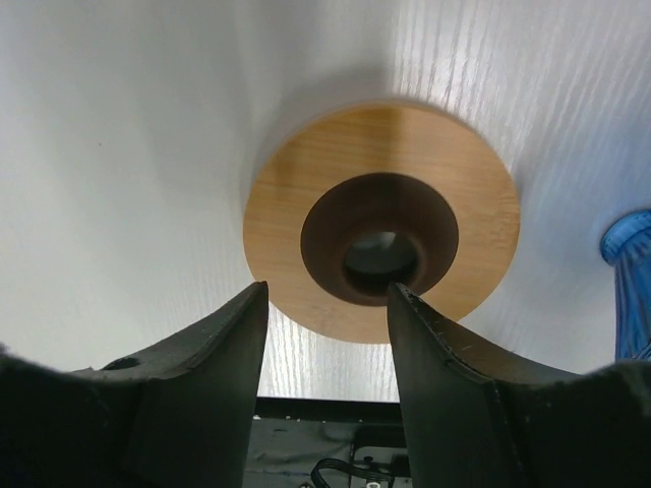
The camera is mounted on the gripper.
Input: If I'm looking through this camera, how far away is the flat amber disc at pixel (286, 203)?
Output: ~167 millimetres
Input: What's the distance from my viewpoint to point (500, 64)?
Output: ~143 millimetres
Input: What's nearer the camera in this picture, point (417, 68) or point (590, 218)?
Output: point (417, 68)
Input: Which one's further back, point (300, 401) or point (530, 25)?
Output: point (300, 401)
